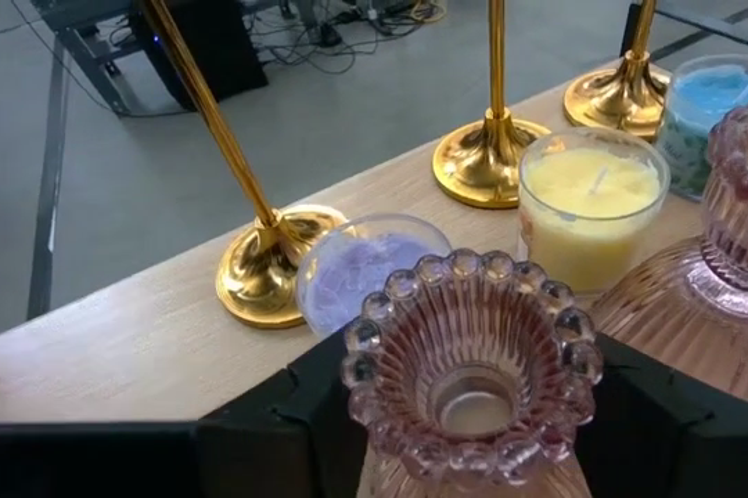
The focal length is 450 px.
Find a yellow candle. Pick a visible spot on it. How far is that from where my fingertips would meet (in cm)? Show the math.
Where the fingertips would meet: pixel (465, 332), depth ≈ 11.0 cm
Yellow candle: pixel (590, 195), depth ≈ 16.1 cm
Ahead = object depth - fingertip depth = 16.1 - 11.0 = 5.1 cm
Right of the fingertips ≈ 5.0 cm
Down from the fingertips ≈ -4.0 cm
Distance = √(ahead² + right² + down²) = √(5.1² + 5.0² + (-4.0)²) = 8.2 cm
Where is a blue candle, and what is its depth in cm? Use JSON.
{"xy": [719, 82], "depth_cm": 19.5}
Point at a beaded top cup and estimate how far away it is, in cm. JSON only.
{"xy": [473, 364], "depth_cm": 8.6}
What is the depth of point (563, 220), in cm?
15.5
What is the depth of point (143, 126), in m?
2.344
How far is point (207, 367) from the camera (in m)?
0.176
